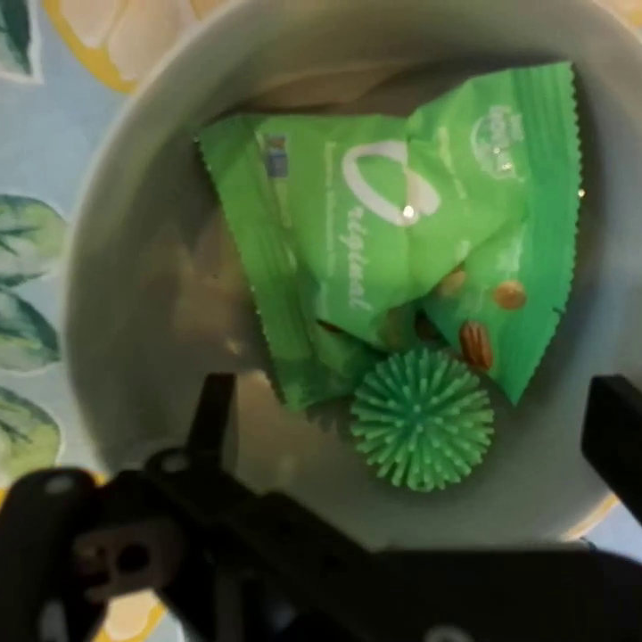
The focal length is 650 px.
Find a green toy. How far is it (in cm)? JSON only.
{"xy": [423, 419], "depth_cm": 17.1}
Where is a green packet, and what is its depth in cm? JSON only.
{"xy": [397, 233], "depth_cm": 15.9}
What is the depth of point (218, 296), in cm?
18.6
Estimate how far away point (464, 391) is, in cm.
17.4
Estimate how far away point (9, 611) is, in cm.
8.2
